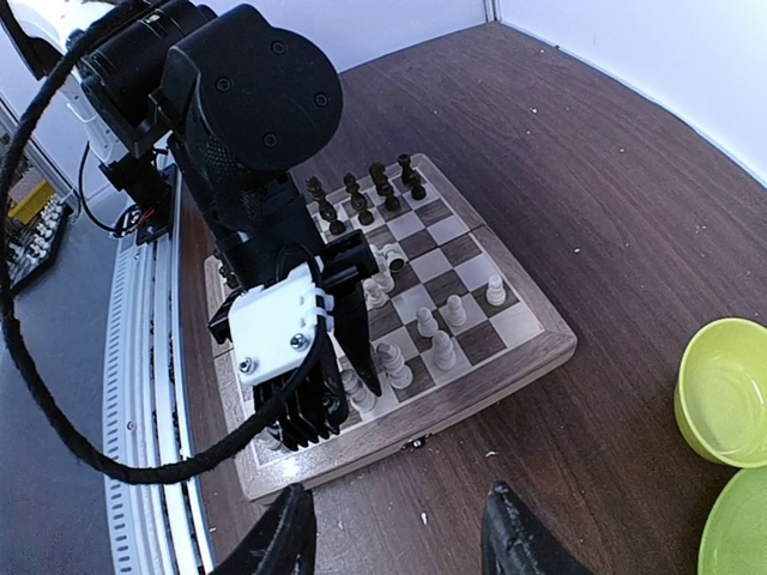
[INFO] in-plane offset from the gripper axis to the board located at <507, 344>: 8.8cm to the right and 7.5cm down
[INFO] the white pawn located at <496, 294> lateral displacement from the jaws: 8.2cm to the right
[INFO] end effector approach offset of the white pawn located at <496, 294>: 22.3cm
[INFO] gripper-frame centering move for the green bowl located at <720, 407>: 25.5cm to the right and 9.4cm down
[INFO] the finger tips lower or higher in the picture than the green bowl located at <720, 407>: lower
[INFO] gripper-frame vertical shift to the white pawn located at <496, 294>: 4.6cm down
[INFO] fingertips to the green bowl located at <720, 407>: 29.5cm
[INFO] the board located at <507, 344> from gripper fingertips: 22.7cm
